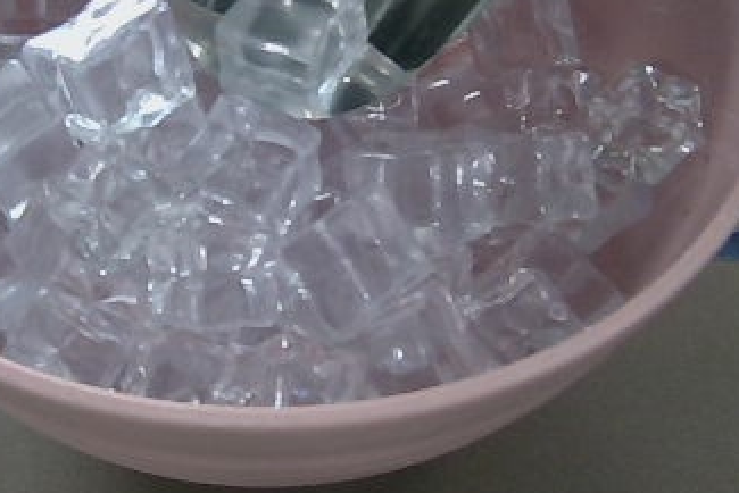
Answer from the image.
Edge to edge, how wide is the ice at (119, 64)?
2.7 centimetres
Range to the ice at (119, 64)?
21.7 centimetres
